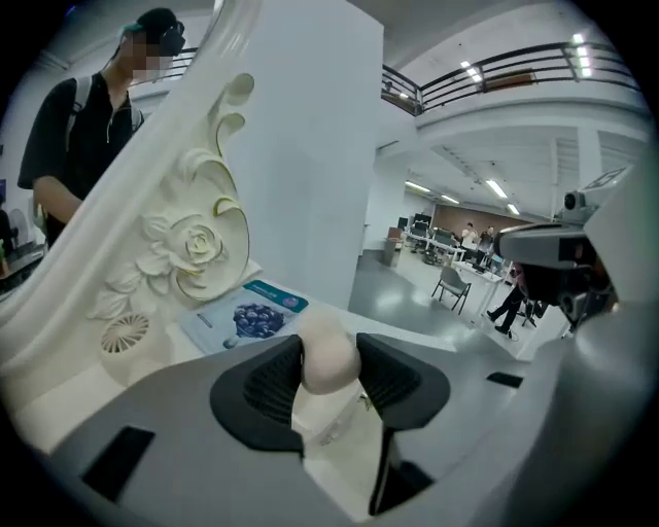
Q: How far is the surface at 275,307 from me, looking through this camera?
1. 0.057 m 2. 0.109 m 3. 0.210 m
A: 3. 0.210 m
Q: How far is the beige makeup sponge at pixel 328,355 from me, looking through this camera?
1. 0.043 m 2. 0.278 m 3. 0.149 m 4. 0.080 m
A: 4. 0.080 m
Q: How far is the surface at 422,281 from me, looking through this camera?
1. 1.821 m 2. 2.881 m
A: 2. 2.881 m
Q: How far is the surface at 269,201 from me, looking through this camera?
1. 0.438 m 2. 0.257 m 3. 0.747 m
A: 1. 0.438 m
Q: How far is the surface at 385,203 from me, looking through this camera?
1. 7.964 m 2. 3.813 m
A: 2. 3.813 m
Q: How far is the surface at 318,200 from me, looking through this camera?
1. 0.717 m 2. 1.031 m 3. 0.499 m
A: 3. 0.499 m
